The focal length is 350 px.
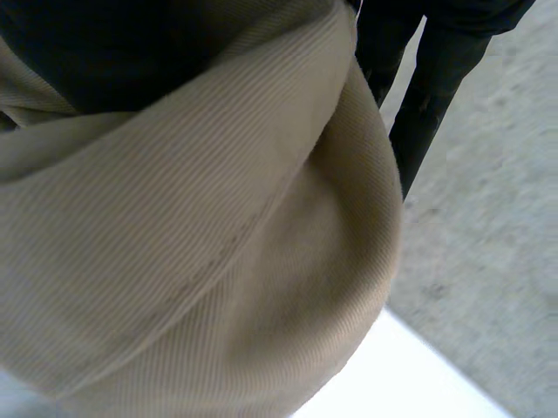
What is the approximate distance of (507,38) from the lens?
521mm
